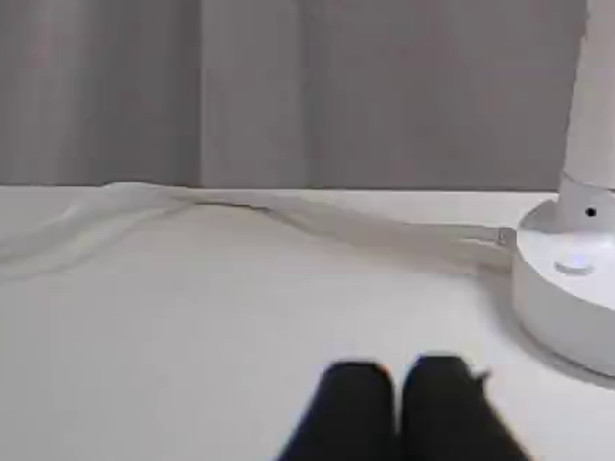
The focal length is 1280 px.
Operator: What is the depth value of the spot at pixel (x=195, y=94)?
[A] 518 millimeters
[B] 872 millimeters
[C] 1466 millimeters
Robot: [C]
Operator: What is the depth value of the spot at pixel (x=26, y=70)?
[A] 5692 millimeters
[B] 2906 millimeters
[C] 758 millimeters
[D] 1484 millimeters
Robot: [D]
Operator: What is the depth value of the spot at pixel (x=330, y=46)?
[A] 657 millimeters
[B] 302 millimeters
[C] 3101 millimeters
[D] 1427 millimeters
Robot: [D]
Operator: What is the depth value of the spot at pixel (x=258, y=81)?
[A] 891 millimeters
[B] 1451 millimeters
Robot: [B]
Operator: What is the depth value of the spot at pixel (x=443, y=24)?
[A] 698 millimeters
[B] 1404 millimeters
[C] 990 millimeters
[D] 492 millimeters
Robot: [B]
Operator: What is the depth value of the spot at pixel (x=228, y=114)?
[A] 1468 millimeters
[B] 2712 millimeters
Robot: [A]
